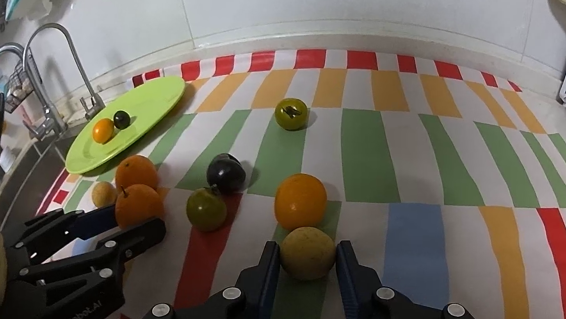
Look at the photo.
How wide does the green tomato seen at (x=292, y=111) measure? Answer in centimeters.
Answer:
~3.0 cm.
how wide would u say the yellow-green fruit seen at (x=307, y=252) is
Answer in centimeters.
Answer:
~2.7 cm.
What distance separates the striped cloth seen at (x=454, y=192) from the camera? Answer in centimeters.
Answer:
~15.4 cm.
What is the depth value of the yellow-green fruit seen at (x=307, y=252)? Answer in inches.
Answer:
~4.2 in.
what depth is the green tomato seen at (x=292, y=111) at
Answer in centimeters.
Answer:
~19.8 cm.
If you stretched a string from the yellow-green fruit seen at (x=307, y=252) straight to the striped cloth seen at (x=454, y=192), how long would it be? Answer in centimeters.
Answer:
~12.1 cm.
